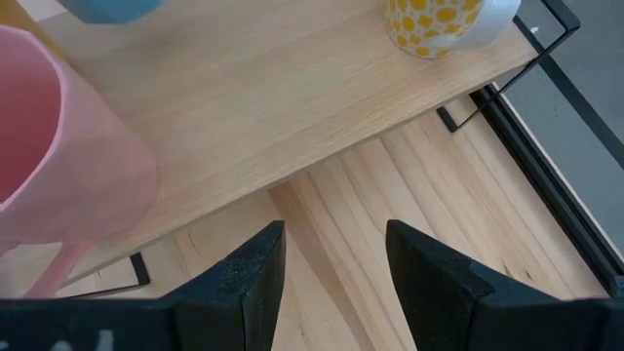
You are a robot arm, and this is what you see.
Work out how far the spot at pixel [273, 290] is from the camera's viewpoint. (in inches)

3.3

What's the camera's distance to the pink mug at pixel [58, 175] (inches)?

4.7

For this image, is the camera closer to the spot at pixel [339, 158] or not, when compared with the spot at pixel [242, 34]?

no

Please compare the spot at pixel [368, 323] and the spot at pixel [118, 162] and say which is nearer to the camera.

spot at pixel [118, 162]

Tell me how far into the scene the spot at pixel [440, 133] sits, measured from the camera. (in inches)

15.0

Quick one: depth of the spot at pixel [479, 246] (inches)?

13.6

